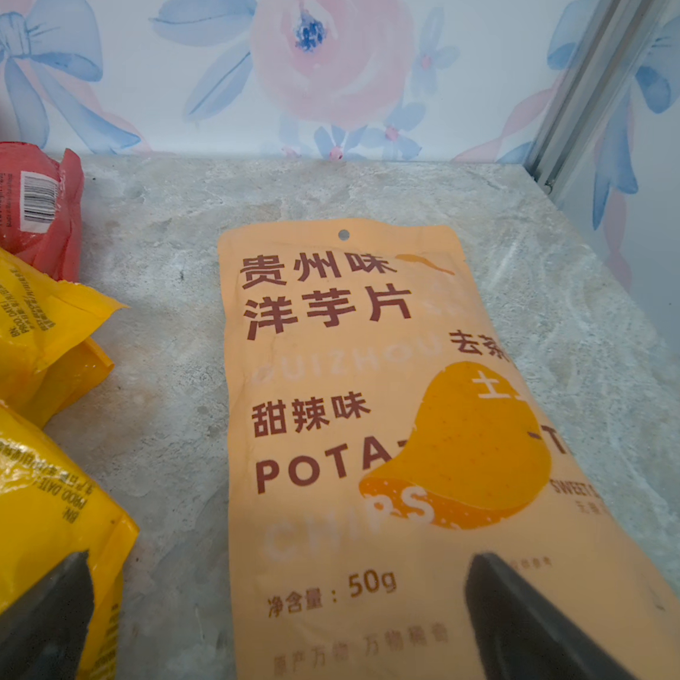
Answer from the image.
fingertips—the tan pouch located at (x=388, y=425) distance? [m] Roughly is fine. Just the number.
Answer: 0.08
